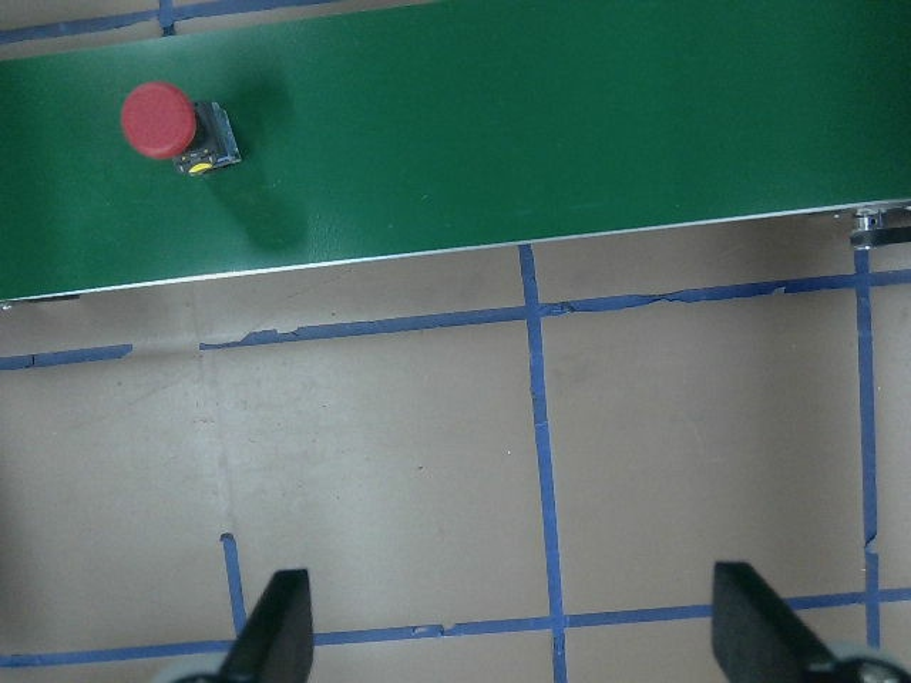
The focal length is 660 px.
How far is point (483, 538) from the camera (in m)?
0.505
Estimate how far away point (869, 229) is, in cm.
43.2
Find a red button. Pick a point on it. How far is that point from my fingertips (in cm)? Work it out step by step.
Where the fingertips would meet: pixel (507, 579), depth ~ 16.0 cm
Red button: pixel (157, 114), depth ~ 36.3 cm
Ahead = object depth - fingertip depth = 36.3 - 16.0 = 20.3 cm
Right of the fingertips ~ -17.7 cm
Down from the fingertips ~ -18.3 cm
Total distance = sqrt(ahead**2 + right**2 + down**2) = sqrt(20.3**2 + (-17.7)**2 + (-18.3)**2) = 32.6 cm
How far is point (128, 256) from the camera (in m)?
0.418
